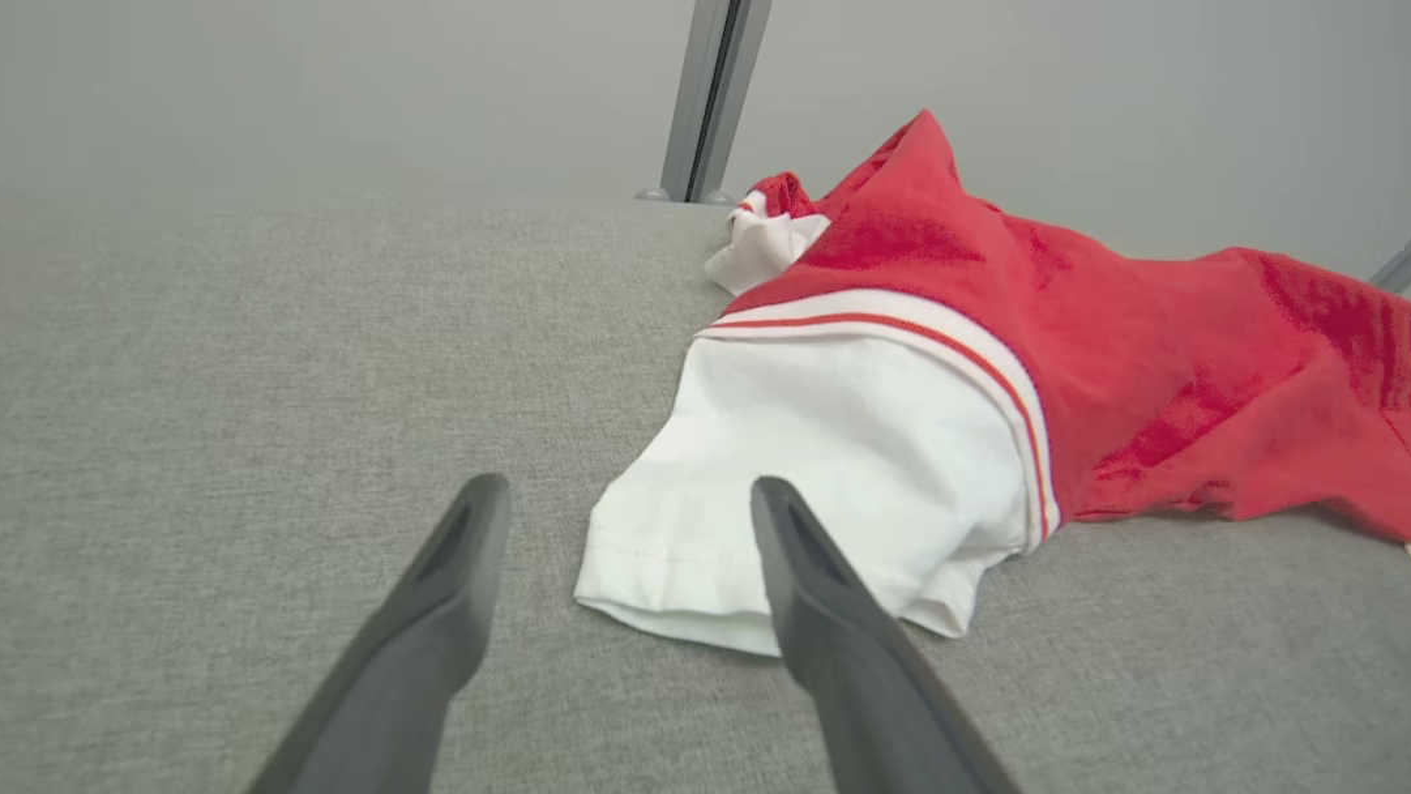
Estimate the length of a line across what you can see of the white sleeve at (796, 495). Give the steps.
Actual span ≈ 10.9 cm
Endpoints: (603, 495), (1025, 495)
Apparent span = 1025 - 603 = 422 px
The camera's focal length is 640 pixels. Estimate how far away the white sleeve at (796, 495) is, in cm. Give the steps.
Depth = focal length * actual span / apparent span = 640 * 10.9 / 422 = 16.5 cm
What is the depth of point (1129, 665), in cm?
17.1
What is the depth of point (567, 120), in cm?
56.0
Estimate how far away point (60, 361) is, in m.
0.19
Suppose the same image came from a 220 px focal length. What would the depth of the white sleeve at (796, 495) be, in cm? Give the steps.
Depth = focal length * actual span / apparent span = 220 * 10.9 / 422 = 5.7 cm
